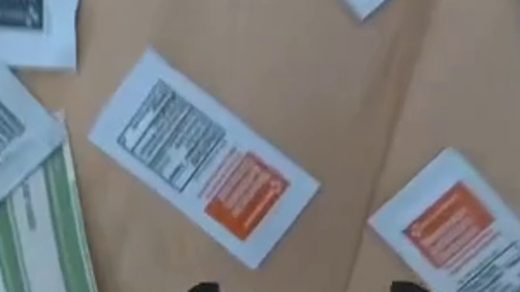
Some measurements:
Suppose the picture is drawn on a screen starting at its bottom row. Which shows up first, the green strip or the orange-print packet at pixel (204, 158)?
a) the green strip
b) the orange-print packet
a) the green strip
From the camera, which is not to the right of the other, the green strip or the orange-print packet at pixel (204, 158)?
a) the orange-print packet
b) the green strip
b) the green strip
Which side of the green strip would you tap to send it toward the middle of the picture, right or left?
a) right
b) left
b) left
